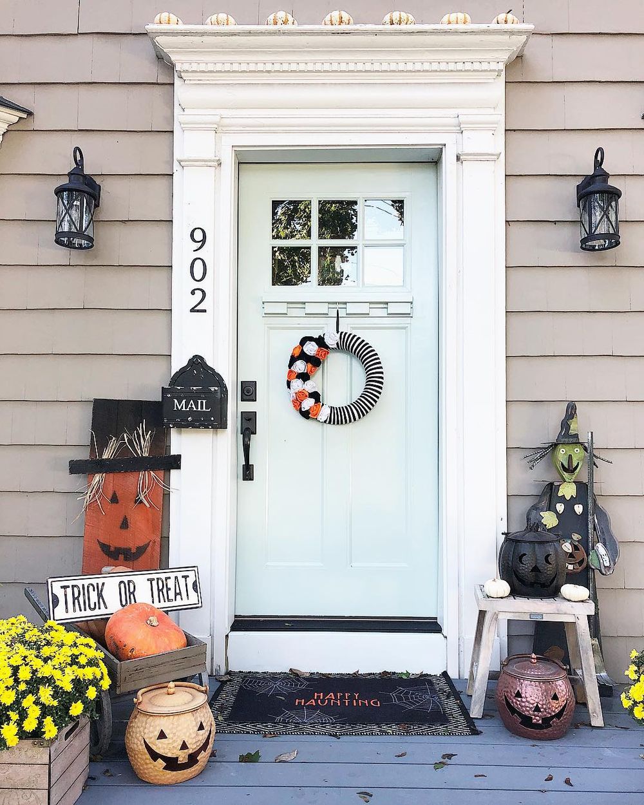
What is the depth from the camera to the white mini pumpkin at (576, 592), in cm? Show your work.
Opposite edges: (560, 591), (589, 594)
Real span across the view ~ 10.1 cm
Span in the image = sqrt((589 - 560)**2 + (594 - 591)**2) = 29 px
Focal length ~ 640 px
Depth = focal length * real span / span in the image = 640 * 10.1 / 29 = 222.9 cm
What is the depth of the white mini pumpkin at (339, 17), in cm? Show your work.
Opposite edges: (322, 20), (353, 20)
Real span across the view ~ 12.3 cm
Span in the image = 353 - 322 = 31 px
Depth = focal length * real span / span in the image = 640 * 12.3 / 31 = 253.9 cm
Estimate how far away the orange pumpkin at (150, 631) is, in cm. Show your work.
Opposite edges: (104, 636), (186, 636)
Real span across the view ~ 26.2 cm
Span in the image = 186 - 104 = 82 px
Depth = focal length * real span / span in the image = 640 * 26.2 / 82 = 204.5 cm
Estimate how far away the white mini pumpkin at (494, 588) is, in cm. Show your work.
Opposite edges: (482, 589), (510, 589)
Real span across the view ~ 9.9 cm
Span in the image = 510 - 482 = 28 px
Depth = focal length * real span / span in the image = 640 * 9.9 / 28 = 226.3 cm
